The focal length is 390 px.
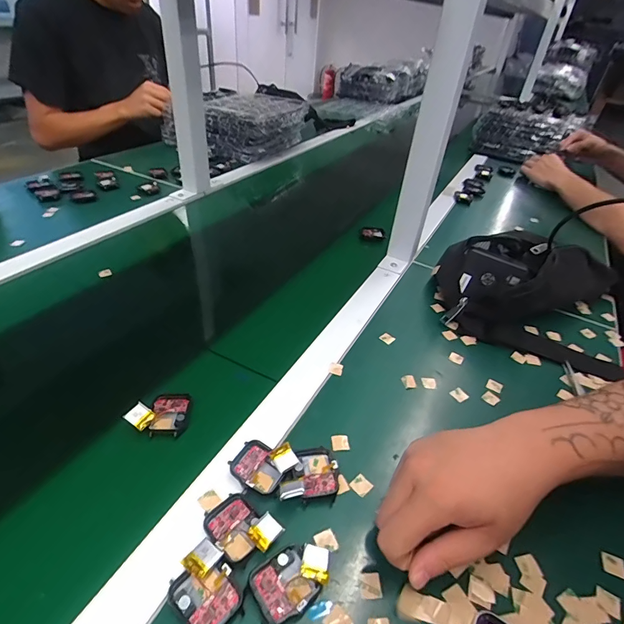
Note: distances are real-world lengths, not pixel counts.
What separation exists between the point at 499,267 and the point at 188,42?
61.9cm

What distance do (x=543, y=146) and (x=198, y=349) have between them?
129.4 cm

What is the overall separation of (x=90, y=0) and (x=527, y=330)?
1.299 metres

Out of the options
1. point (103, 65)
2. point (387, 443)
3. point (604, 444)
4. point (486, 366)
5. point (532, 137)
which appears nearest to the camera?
point (604, 444)

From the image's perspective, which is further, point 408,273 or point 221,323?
point 221,323

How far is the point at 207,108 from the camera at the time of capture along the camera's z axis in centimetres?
97.5

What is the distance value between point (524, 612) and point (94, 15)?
1.435 m

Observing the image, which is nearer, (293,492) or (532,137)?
(293,492)

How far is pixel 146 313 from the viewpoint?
1006 millimetres

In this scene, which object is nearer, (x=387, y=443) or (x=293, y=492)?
(x=293, y=492)

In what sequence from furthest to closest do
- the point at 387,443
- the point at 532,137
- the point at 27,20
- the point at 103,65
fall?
the point at 532,137 → the point at 103,65 → the point at 27,20 → the point at 387,443

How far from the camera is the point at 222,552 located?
0.267 meters

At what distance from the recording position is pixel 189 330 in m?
1.068

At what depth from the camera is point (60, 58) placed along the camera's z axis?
39.83 inches

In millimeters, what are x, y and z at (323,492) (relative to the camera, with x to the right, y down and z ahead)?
(9, 147, 316)

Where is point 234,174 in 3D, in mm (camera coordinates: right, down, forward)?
(-178, -317, 888)

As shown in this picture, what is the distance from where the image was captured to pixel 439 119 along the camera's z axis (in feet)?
1.639

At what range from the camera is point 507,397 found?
430mm

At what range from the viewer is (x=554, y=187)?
1001mm

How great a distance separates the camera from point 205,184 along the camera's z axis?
2.641ft

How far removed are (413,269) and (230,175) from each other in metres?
0.495

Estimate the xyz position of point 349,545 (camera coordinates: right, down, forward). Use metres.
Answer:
(0.029, 0.179, 0.296)

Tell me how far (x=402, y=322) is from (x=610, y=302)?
0.365 meters
